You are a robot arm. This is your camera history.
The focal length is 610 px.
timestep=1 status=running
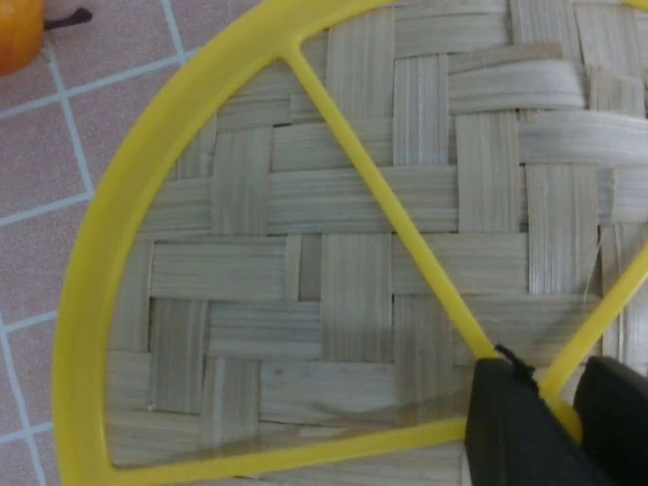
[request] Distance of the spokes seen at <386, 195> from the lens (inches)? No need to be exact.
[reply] 5 inches
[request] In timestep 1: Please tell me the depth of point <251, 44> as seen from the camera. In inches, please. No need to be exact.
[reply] 6 inches
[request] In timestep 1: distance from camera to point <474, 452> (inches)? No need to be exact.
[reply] 4 inches
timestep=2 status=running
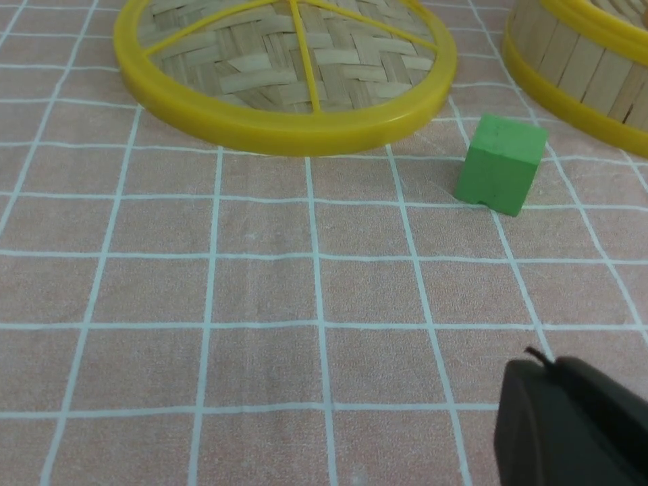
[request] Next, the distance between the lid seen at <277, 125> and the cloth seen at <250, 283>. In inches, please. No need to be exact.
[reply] 4 inches
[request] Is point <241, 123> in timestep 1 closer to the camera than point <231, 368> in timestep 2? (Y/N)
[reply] Y
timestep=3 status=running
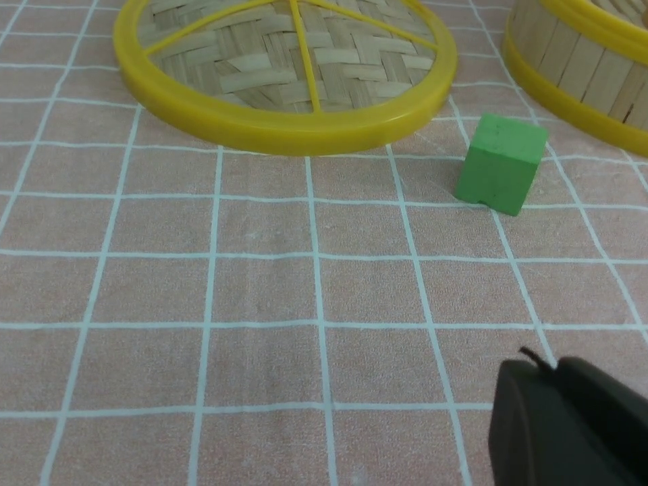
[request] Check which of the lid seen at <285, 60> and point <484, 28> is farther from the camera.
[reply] Point <484, 28>
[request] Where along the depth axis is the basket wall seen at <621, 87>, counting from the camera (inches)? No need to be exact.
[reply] 14 inches
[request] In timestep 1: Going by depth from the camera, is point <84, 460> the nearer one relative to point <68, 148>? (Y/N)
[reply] Y
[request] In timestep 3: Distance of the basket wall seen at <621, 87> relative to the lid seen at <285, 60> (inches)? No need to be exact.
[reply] 8 inches
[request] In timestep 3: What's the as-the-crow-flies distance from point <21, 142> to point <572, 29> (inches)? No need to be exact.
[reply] 13 inches
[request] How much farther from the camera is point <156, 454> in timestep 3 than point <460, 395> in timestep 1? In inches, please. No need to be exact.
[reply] 3 inches
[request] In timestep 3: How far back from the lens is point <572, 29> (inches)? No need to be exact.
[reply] 14 inches
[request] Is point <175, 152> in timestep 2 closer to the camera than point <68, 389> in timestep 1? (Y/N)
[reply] N
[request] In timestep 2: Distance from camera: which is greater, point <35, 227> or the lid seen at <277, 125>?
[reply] The lid seen at <277, 125>
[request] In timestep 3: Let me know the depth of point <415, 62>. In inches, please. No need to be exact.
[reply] 15 inches
